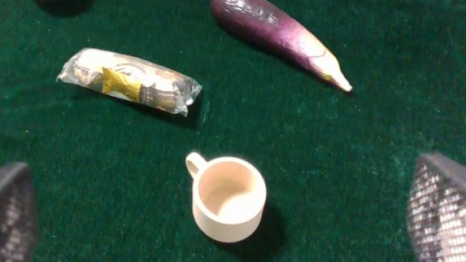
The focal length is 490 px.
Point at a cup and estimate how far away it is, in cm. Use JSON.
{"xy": [230, 190], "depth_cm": 40.6}
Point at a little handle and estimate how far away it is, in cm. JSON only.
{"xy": [195, 162], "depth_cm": 39.5}
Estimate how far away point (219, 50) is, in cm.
52.6
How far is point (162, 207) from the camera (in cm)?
40.4
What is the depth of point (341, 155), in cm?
44.1
